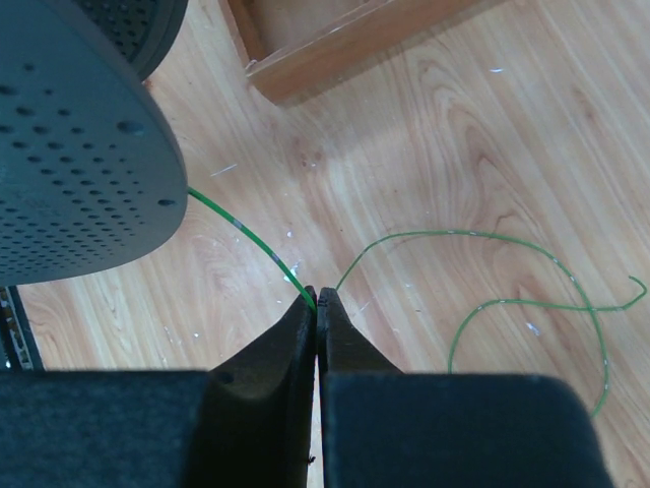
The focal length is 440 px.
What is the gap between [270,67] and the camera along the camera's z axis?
27.0 centimetres

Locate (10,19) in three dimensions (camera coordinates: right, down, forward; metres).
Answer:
(-0.032, -0.023, 0.045)

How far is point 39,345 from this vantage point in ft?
1.193

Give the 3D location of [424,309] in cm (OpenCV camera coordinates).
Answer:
(6.4, 4.2, 28.2)

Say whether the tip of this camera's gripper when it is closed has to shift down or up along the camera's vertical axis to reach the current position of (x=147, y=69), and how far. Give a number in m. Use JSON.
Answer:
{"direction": "up", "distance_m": 0.075}

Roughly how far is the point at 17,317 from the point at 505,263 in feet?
1.283

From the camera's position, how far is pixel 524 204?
0.881 feet

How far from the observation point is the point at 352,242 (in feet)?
0.974

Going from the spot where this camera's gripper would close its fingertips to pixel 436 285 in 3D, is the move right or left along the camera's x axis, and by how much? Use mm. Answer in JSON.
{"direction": "right", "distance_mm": 73}

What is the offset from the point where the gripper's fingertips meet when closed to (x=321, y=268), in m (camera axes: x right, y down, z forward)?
(-0.001, -0.002, 0.153)

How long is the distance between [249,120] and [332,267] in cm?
12.6

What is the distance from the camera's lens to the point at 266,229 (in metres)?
0.315

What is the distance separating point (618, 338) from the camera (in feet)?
0.821

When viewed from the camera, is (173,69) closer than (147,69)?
No

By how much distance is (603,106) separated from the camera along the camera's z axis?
0.849 ft

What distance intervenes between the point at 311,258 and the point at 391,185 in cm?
7.4

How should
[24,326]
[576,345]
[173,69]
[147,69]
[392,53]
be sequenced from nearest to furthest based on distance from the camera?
[147,69]
[576,345]
[392,53]
[173,69]
[24,326]

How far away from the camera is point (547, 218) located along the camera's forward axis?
0.264 metres

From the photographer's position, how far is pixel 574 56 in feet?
0.869

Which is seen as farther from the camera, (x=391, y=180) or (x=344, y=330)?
(x=391, y=180)

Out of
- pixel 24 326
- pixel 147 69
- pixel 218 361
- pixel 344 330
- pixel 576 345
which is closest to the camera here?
pixel 344 330

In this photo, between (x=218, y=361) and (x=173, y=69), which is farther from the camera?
(x=173, y=69)

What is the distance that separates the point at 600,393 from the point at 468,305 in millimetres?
90

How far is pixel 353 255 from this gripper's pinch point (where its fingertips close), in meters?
0.149

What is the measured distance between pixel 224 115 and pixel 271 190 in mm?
70

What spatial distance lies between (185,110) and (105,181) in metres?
0.283

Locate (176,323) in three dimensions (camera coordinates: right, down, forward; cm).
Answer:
(-11.1, 6.0, 33.0)
